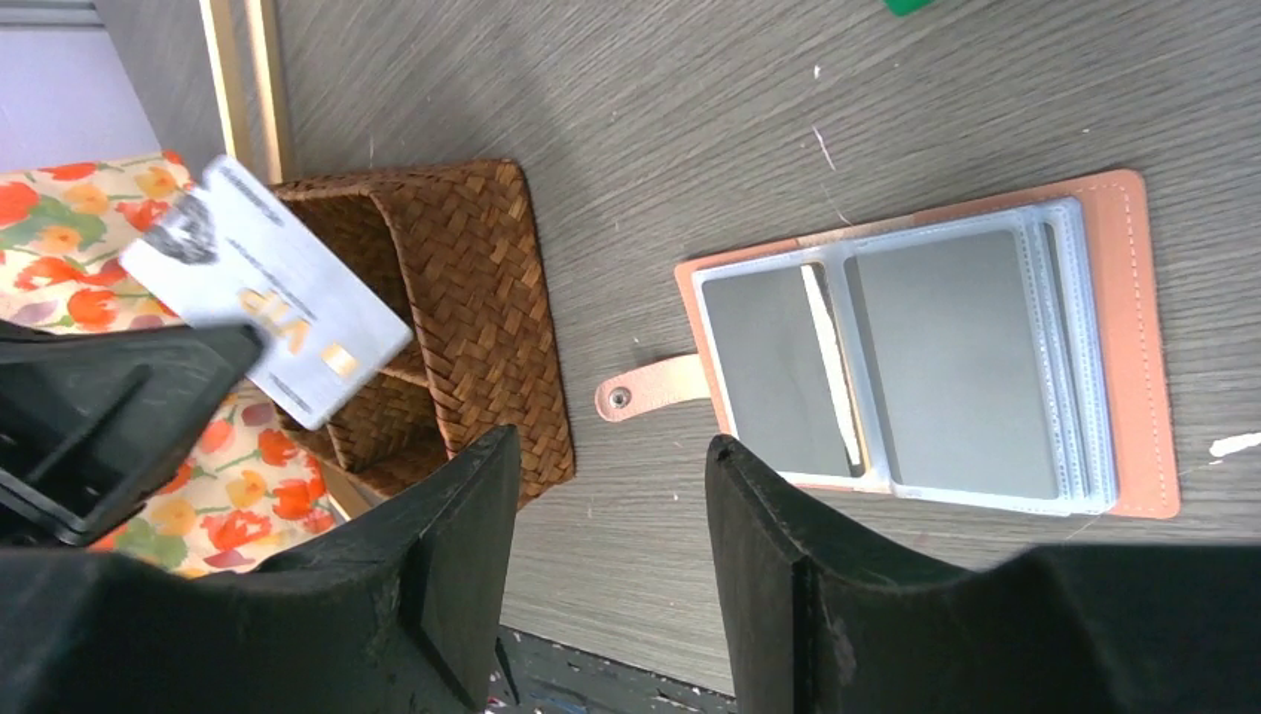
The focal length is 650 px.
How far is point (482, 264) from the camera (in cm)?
31.0
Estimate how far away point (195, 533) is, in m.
0.498
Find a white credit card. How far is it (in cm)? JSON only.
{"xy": [268, 314], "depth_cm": 22.2}
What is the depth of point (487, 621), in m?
0.112
